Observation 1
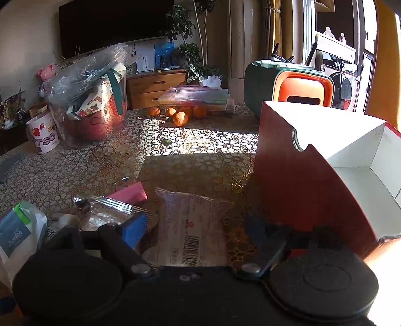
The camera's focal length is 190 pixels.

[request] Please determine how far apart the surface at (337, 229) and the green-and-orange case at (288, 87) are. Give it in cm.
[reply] 31.8
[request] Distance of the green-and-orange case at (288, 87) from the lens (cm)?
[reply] 31.2
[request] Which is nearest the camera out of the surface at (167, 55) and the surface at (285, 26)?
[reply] surface at (285, 26)
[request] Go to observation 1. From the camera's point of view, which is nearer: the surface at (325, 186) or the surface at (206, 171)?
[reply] surface at (325, 186)
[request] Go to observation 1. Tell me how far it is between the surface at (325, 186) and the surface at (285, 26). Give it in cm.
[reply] 161.8
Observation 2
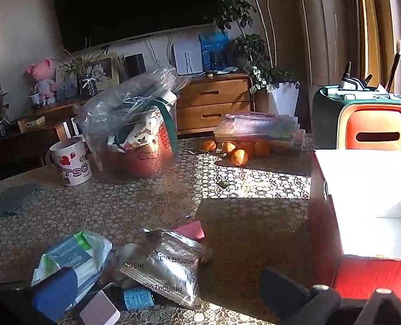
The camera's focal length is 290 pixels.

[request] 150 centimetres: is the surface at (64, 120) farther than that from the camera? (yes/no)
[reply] yes
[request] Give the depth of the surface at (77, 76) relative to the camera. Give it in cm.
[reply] 199.5
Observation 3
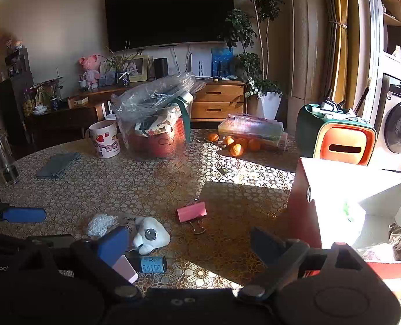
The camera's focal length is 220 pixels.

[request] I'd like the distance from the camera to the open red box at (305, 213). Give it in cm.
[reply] 26.0
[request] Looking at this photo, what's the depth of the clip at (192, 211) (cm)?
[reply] 36.2
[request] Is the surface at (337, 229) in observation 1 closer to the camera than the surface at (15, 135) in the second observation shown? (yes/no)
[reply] yes
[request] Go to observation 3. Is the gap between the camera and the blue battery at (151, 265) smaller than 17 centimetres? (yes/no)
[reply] no
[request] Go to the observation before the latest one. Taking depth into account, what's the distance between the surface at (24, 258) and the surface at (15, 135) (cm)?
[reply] 190.9
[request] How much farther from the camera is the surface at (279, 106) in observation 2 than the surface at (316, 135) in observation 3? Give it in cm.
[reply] 133.8
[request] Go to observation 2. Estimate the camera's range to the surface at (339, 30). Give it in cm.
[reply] 143.5
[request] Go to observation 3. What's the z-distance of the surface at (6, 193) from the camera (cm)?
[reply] 44.2
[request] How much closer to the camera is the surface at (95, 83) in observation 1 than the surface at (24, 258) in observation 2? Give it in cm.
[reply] 6.3
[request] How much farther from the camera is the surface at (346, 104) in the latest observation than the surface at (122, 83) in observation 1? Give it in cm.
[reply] 95.0
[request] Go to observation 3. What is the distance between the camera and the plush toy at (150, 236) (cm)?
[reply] 30.1
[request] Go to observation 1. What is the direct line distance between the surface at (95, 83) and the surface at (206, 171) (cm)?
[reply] 30.5
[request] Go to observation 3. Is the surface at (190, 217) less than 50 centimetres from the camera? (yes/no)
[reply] yes
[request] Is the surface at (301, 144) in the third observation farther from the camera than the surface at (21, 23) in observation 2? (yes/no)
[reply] no
